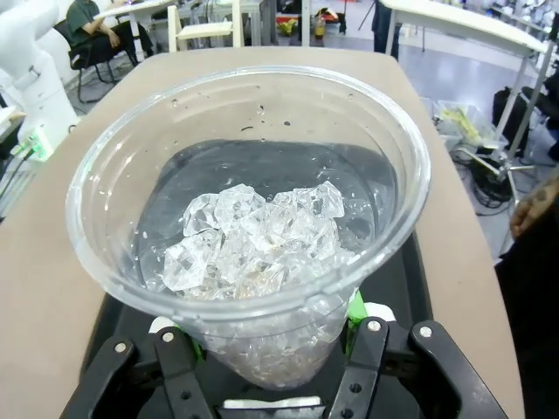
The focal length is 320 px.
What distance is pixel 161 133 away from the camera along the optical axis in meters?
0.146

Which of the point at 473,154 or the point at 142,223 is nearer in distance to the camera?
the point at 142,223

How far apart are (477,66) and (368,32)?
4.633ft

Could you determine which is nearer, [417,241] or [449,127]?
[417,241]

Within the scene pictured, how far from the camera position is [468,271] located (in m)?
0.268

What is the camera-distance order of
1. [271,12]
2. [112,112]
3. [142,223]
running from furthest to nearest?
[271,12] → [112,112] → [142,223]

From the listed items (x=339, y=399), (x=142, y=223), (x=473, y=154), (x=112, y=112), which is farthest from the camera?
(x=473, y=154)

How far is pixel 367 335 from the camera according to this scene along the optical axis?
9.2cm

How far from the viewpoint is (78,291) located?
0.813 ft

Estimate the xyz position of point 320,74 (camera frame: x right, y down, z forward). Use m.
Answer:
(0.018, -0.067, 0.139)

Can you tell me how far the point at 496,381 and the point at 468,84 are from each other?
318.9 cm

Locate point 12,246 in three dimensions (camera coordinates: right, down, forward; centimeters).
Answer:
(-33.3, 3.8, 28.6)

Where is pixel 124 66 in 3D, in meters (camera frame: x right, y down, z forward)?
(-1.352, -1.271, 2.256)

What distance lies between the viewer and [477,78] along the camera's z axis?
267.9cm

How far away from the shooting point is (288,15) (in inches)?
116.31

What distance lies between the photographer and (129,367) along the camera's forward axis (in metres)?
0.084

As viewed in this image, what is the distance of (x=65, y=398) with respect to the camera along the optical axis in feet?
0.565

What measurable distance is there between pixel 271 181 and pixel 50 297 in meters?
0.254

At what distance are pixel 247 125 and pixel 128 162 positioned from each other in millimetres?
64

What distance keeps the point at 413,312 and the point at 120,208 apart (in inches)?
8.71

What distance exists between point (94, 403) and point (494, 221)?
1.987m

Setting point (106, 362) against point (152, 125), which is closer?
point (106, 362)

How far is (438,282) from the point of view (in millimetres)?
260
